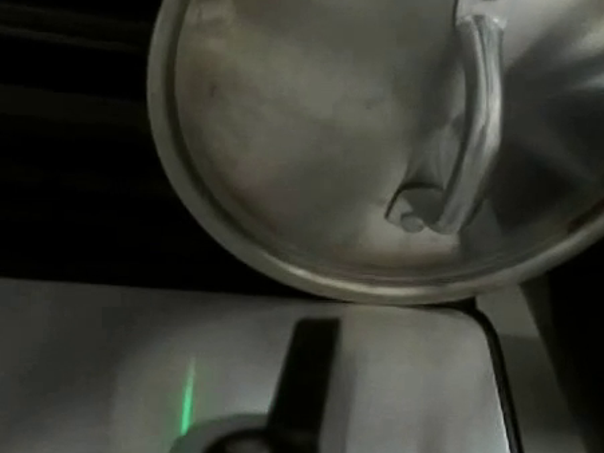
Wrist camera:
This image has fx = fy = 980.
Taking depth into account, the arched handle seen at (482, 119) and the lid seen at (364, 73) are 0.045 m apart.
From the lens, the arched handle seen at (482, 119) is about 0.293 m away.
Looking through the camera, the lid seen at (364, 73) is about 0.316 m away.
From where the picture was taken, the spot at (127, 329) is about 0.362 m away.
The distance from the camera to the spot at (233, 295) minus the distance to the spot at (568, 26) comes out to 0.072 m.
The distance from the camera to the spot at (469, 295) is 0.382 m.
